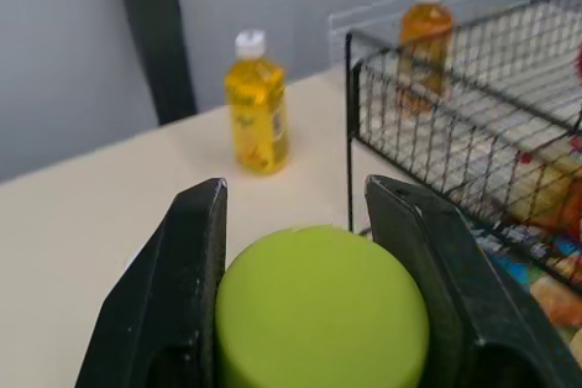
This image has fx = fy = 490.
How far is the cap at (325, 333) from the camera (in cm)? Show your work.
Actual size ≈ 2.9 cm
Edge pixels: (216, 333), (428, 333)
Size in pixels = 428 - 216 = 212 px
Depth = focal length · actual size / size in pixels = 490 · 2.9 / 212 = 6.7 cm
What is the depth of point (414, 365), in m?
0.063
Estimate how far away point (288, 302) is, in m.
0.069
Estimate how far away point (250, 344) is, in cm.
6.5
